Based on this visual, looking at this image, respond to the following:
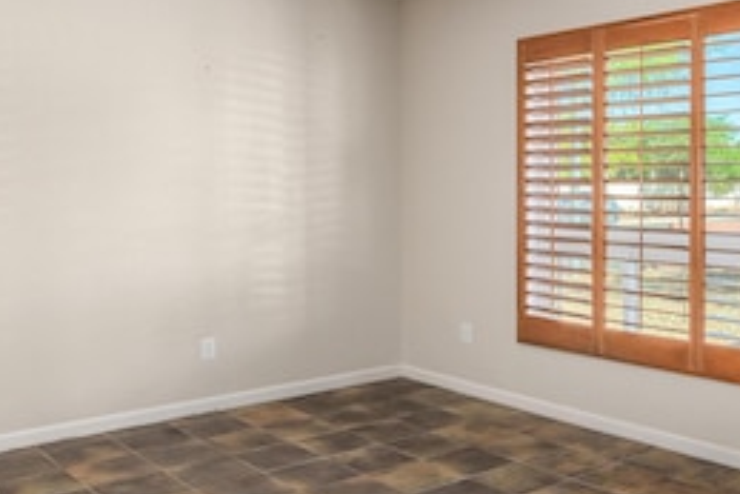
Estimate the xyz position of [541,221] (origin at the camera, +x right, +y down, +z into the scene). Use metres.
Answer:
(0.99, -0.15, 4.85)

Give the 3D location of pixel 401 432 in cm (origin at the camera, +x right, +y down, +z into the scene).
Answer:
(19, 96, 463)

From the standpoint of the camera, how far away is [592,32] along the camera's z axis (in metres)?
4.44

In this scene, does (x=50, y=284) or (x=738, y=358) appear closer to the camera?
(x=738, y=358)

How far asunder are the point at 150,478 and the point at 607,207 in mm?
2555

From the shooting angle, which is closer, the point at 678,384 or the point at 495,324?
the point at 678,384

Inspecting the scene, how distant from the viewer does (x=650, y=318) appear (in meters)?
4.24

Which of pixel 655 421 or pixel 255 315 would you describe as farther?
pixel 255 315

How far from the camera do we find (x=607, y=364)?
14.8 ft

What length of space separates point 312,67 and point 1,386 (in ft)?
8.08

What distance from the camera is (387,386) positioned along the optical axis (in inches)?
222

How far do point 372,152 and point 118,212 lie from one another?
1.71 meters

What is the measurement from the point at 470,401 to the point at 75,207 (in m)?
2.47

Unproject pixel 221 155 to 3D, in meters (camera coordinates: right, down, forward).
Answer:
(-0.83, -0.54, 5.09)

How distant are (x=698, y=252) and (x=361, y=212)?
7.76 ft

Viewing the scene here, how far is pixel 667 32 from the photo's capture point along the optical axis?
404cm

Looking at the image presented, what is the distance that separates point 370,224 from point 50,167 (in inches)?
79.2

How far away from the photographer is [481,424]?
4.76 m

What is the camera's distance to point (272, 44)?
17.1 feet

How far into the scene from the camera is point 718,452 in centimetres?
397

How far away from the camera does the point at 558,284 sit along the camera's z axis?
476 cm
